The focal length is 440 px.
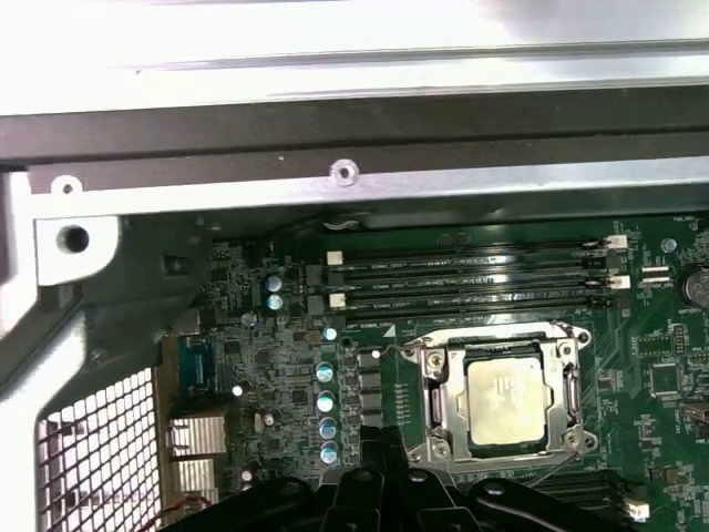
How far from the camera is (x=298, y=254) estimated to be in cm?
22.8

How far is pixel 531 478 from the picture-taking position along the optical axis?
0.754 feet

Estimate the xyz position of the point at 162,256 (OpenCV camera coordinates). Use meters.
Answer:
(-0.059, -0.005, 0.134)

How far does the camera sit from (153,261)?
0.128 m

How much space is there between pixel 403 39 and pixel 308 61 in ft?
0.187

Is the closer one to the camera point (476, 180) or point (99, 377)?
point (476, 180)

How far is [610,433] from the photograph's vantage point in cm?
23.4

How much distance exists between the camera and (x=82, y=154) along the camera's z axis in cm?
7.7

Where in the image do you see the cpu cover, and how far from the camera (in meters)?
(435,401), 0.223 meters

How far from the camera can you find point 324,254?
0.223 m

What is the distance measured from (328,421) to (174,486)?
76 mm

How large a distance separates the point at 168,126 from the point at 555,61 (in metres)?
0.254

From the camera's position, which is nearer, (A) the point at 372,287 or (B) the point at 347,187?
(B) the point at 347,187

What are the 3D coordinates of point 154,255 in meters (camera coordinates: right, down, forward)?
(-0.059, -0.005, 0.128)

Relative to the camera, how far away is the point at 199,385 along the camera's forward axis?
0.219 meters

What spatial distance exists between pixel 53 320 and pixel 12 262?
0.054 feet

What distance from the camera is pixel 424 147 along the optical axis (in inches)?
3.17

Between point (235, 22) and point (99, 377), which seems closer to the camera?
point (99, 377)
